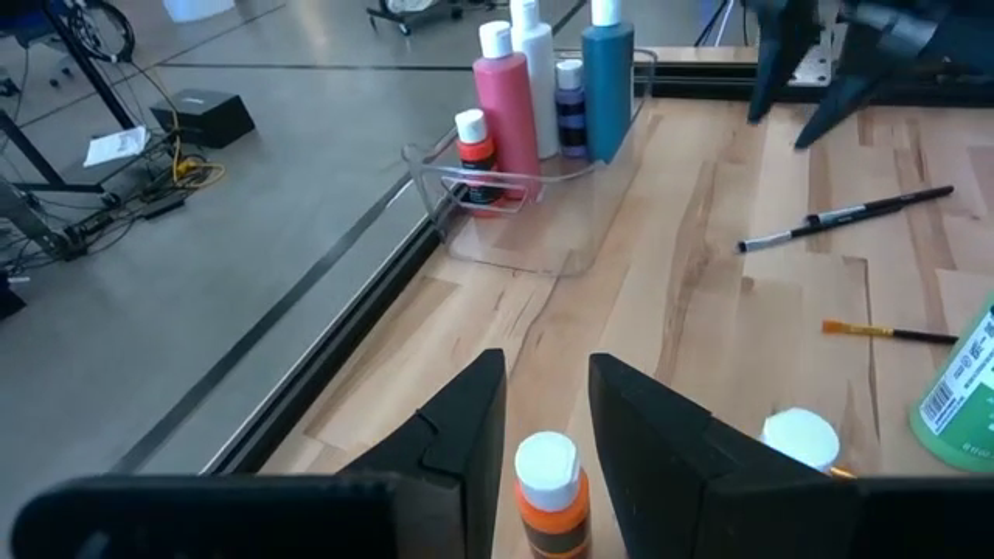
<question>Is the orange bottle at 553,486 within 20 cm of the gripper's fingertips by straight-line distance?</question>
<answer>yes</answer>
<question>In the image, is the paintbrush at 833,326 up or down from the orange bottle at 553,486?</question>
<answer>up</answer>
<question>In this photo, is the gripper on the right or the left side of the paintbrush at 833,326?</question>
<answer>left</answer>
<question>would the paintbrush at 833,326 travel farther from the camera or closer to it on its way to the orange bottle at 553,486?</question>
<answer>closer</answer>
